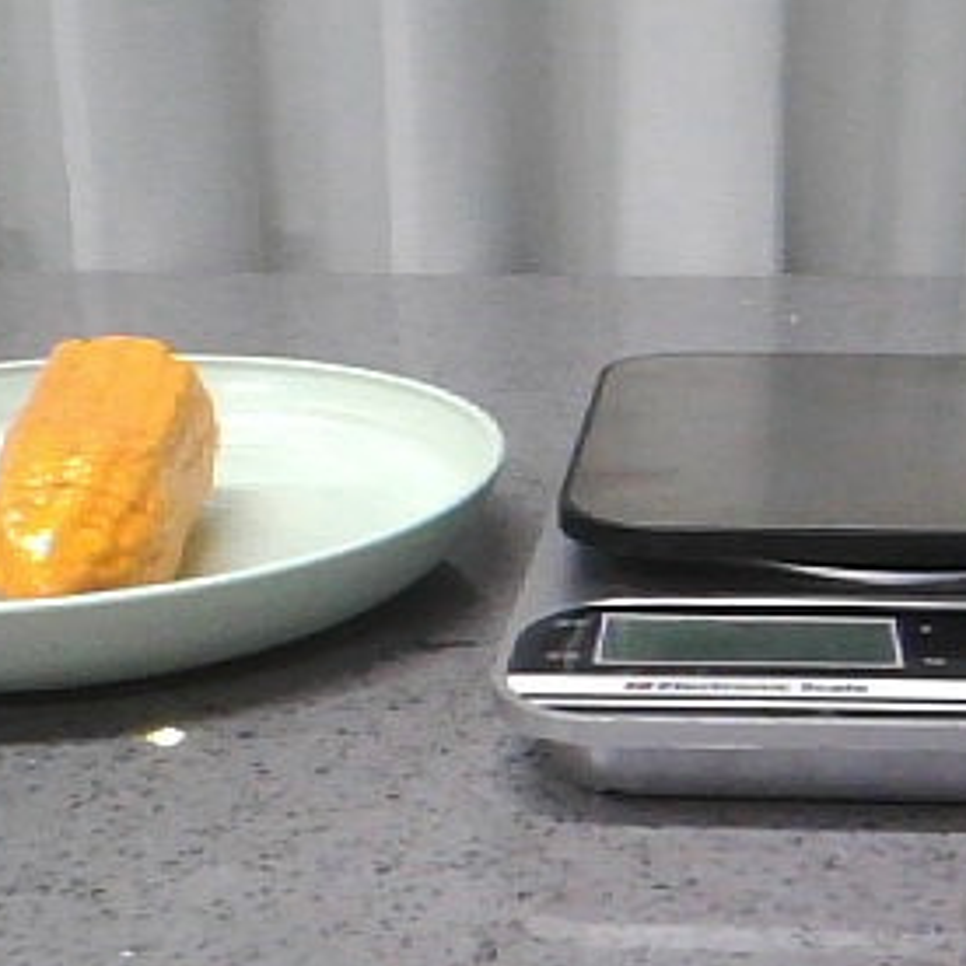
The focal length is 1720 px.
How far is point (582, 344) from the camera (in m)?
0.856
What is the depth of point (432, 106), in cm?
73.8
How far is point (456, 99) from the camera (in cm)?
74.4
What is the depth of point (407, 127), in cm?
74.1
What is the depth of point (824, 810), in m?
0.292
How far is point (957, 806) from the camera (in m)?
0.290
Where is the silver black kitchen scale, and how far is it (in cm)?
(890, 579), 33.1 cm
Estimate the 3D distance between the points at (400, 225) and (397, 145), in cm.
3.4
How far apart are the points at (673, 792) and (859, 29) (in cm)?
61.7
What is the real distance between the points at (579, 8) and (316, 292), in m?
0.183
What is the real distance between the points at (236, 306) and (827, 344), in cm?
28.5
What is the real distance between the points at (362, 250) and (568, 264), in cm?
9.9
